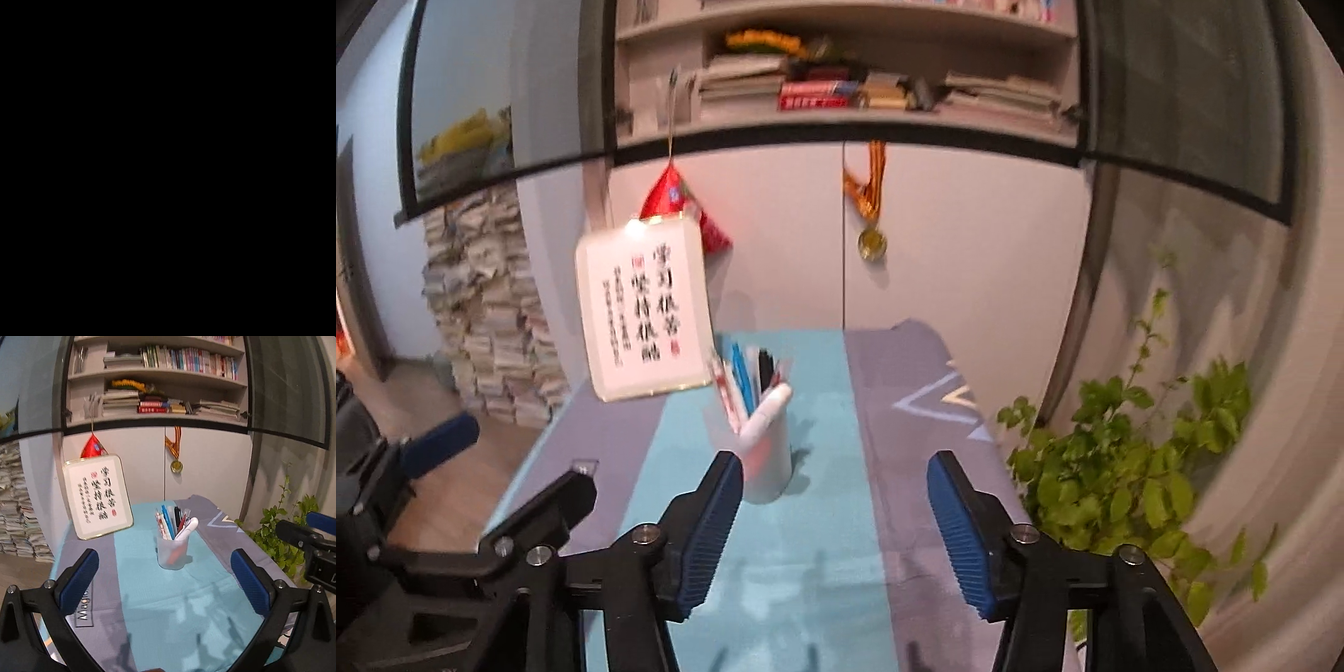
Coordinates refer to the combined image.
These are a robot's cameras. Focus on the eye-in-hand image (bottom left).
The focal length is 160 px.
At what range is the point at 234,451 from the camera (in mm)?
809

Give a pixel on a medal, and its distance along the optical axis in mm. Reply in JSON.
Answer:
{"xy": [176, 465], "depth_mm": 768}

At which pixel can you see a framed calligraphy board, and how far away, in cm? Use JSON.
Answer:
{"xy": [98, 496], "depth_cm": 44.4}

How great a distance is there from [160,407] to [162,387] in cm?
32.4

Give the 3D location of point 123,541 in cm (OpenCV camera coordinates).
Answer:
(-12.6, 10.8, 43.0)

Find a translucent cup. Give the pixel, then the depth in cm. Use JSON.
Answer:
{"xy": [172, 555], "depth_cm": 32.7}

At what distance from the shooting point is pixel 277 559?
0.577 m

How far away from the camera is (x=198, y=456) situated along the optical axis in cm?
78.5

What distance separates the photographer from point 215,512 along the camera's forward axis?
0.584 metres

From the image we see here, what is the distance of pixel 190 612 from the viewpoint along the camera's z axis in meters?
0.247

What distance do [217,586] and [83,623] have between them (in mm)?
283

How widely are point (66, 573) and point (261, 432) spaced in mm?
946

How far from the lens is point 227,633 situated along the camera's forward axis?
197 mm

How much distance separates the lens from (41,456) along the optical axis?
0.549 meters

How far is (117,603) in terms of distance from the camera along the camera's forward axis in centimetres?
25.6

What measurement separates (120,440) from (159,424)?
0.668 ft

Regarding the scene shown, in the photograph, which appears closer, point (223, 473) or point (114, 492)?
point (114, 492)

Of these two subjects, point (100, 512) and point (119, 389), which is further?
point (119, 389)

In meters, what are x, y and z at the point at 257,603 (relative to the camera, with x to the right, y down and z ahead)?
(0.050, 0.056, 0.066)

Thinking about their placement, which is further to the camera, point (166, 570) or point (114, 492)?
point (114, 492)
